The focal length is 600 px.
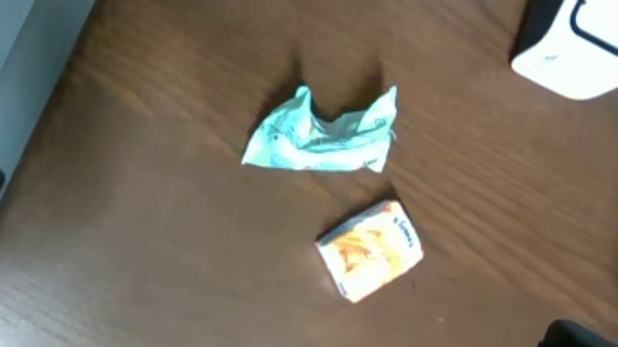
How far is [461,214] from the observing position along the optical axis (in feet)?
1.785

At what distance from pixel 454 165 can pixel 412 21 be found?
0.135 m

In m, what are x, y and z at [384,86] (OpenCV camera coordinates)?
(0.065, -0.077, 0.529)

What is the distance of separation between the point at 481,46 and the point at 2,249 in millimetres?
446

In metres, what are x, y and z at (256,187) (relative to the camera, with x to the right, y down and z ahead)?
(-0.044, 0.011, 0.484)

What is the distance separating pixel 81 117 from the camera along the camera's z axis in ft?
1.445

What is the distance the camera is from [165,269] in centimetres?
45.5

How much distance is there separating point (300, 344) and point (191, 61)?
0.805 feet

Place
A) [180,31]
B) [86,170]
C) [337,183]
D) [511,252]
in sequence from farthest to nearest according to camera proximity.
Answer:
1. [511,252]
2. [337,183]
3. [180,31]
4. [86,170]

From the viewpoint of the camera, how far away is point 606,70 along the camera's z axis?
532 millimetres

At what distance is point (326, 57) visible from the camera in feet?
1.681

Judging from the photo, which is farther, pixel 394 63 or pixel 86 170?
pixel 394 63

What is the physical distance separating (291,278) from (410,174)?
13.9 cm

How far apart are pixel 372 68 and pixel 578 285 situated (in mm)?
279

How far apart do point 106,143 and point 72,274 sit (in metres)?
0.102

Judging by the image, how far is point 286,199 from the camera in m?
0.491

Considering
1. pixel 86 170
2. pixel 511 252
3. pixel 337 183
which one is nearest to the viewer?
pixel 86 170

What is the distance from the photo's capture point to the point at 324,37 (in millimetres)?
513

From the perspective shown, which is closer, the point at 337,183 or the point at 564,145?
the point at 337,183

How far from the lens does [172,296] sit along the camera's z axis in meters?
0.455

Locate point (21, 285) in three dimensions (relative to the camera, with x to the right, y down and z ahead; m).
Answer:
(-0.211, 0.083, 0.418)

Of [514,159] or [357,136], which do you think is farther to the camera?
[514,159]

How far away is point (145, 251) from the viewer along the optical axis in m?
0.451
